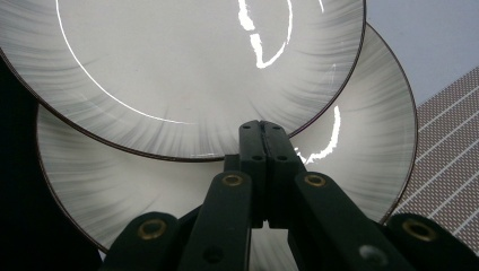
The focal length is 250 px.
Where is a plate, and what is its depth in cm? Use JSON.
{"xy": [155, 71], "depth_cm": 15.6}
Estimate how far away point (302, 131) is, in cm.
13.9
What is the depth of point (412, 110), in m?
0.117
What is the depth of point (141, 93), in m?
0.147
